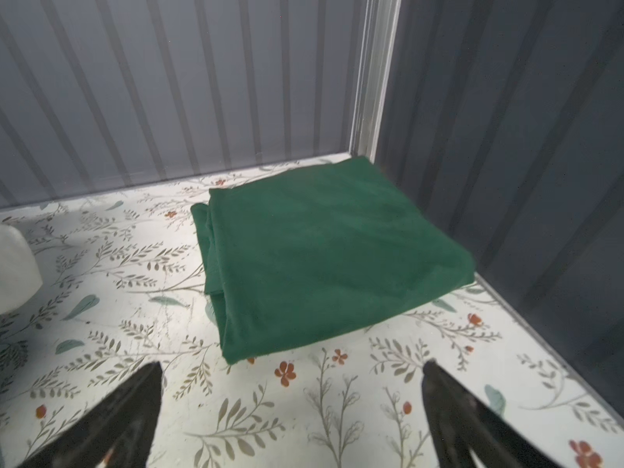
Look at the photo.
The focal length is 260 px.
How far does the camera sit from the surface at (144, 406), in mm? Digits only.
81
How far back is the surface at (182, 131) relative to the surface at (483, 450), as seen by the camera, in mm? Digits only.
336
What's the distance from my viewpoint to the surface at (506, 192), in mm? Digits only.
289
